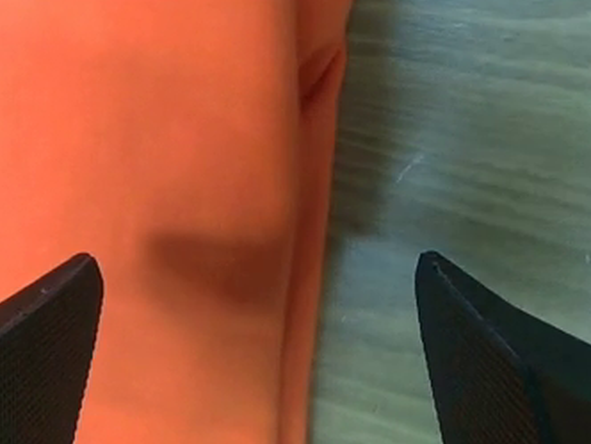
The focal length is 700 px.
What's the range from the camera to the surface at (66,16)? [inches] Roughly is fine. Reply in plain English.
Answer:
The range from the camera to the surface at (66,16) is 6 inches.
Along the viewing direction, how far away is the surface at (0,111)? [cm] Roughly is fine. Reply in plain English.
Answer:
The camera is separated from the surface at (0,111) by 16 centimetres.
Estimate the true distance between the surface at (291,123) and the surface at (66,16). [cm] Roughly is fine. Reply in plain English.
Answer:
The surface at (66,16) lies at a distance from the surface at (291,123) of about 5 centimetres.
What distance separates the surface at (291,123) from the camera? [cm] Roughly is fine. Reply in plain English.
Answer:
The surface at (291,123) sits 14 centimetres from the camera.
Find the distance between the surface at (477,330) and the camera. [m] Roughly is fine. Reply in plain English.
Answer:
The estimated depth of the surface at (477,330) from the camera is 0.10 metres.
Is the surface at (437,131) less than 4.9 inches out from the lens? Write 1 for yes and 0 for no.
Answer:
0
